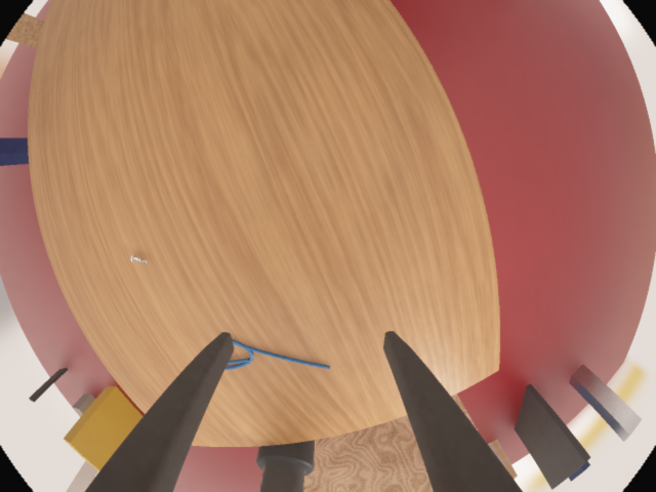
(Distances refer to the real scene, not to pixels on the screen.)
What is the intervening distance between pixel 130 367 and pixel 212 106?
1.141ft

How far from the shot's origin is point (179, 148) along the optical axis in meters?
0.164

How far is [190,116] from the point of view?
158mm

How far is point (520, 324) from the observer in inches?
39.80

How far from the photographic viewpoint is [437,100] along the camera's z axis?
0.158 m

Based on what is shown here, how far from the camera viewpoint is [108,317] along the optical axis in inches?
8.06

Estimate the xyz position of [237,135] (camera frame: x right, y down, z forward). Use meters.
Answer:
(-0.071, -0.086, 0.164)

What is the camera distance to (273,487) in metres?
0.194

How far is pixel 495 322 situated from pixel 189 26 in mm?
444

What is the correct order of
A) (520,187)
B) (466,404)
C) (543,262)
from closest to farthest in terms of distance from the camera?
1. (520,187)
2. (543,262)
3. (466,404)

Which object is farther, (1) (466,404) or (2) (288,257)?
(1) (466,404)

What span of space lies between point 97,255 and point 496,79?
1403 mm

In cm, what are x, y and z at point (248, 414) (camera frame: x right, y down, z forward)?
(-10.0, 21.2, 23.6)

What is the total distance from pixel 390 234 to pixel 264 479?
1.191 feet

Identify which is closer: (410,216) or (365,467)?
(410,216)

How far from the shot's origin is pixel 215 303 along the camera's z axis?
0.197 meters

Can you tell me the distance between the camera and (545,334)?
41.37 inches

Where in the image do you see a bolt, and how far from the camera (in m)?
(138, 259), 0.182 m
